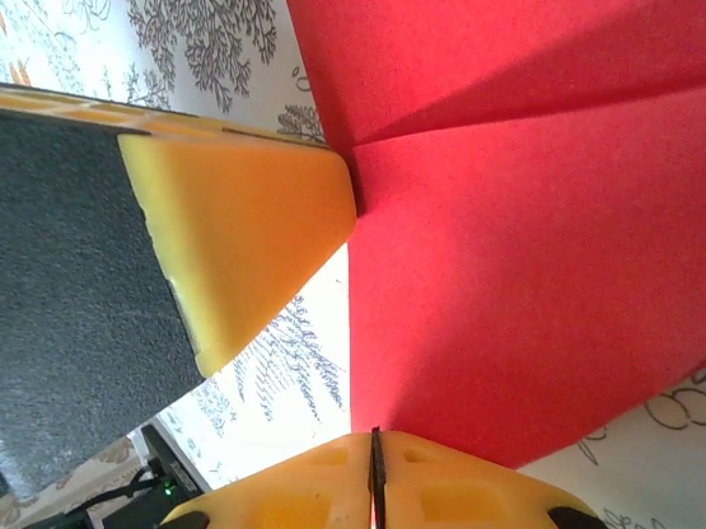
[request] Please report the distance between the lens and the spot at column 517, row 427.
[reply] Looks like 3.1 in.
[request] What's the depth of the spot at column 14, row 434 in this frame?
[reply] Estimated at 2.8 in.
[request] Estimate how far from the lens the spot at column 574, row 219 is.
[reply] About 2.3 in.
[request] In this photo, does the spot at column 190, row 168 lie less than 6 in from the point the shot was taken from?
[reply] Yep
